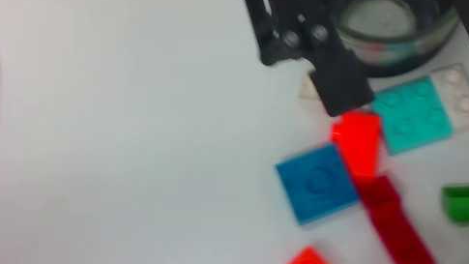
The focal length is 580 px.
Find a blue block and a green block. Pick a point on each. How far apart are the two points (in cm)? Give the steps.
Blue block: pixel (315, 180), depth ≈ 28.2 cm
Green block: pixel (466, 204), depth ≈ 26.6 cm
Gap in the image plane ≈ 6.7 cm
Depth gap = 28.2 - 26.6 = 1.6 cm
Total distance = √(gap in the image plane² + depth gap²) = √(6.7² + 1.6²) = 6.9 cm
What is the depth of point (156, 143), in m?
0.30
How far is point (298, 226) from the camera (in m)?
0.28
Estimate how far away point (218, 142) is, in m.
0.30
